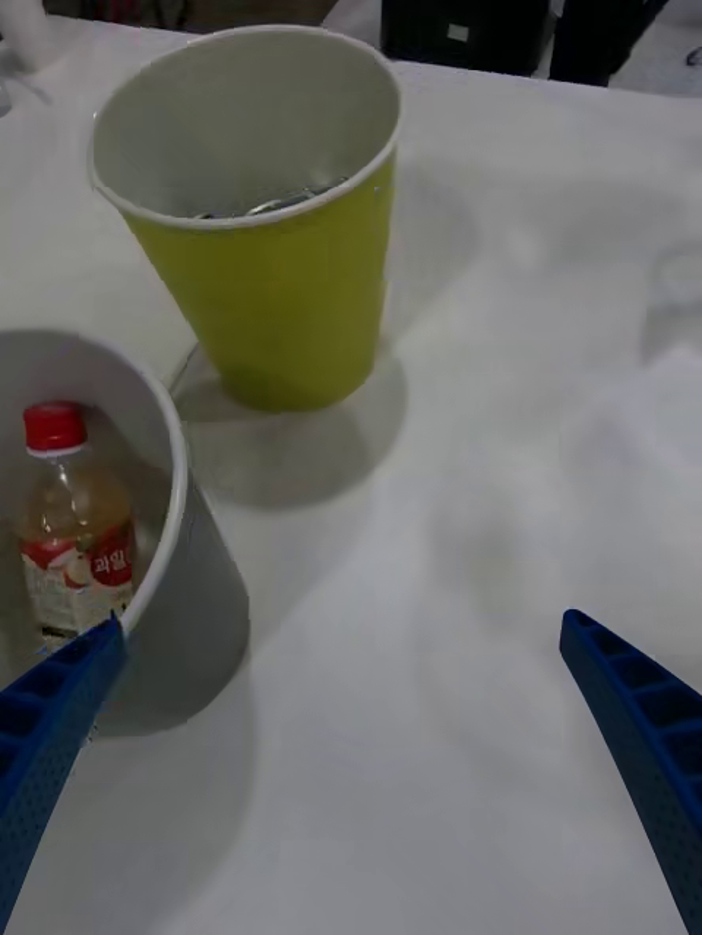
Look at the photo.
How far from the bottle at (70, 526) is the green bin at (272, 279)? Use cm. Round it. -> approx. 20 cm
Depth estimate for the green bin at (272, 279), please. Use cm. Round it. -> approx. 36 cm
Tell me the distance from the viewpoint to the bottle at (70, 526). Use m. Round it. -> approx. 0.34 m
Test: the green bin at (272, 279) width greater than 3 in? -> yes
